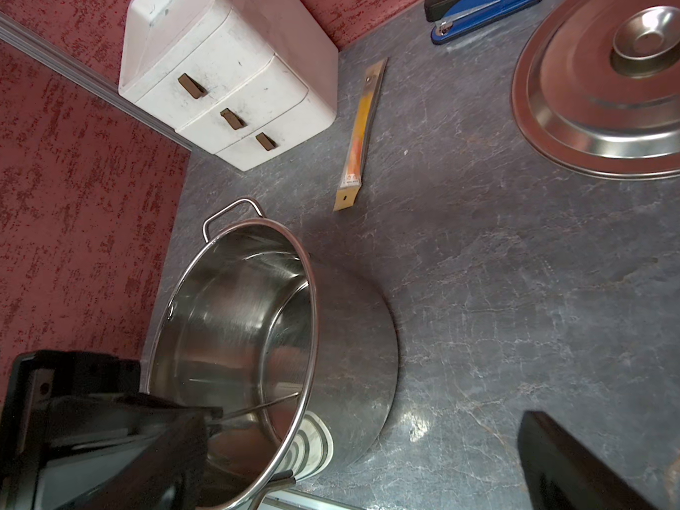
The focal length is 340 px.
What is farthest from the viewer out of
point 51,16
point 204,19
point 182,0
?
point 51,16

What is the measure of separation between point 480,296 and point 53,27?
95.4 cm

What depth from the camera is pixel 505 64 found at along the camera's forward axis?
0.43m

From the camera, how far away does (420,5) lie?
1.840 ft

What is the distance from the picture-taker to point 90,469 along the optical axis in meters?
0.18

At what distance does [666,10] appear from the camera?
0.30 metres

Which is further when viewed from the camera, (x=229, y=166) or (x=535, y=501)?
(x=229, y=166)

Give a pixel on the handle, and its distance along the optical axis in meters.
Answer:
(268, 404), 0.490 meters

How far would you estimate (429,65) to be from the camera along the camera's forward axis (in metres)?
0.51

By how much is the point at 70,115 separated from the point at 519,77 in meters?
0.92

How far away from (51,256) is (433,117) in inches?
31.09

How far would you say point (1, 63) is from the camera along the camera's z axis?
2.309ft

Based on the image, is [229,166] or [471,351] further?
[229,166]

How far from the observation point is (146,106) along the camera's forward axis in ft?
1.92

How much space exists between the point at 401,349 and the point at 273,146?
439 mm

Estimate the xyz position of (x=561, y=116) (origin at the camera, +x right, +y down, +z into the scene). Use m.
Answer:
(0.248, -0.144, 0.357)

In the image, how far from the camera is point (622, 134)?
316 millimetres

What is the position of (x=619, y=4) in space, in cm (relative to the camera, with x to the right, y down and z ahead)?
(31.0, -25.9, 34.6)
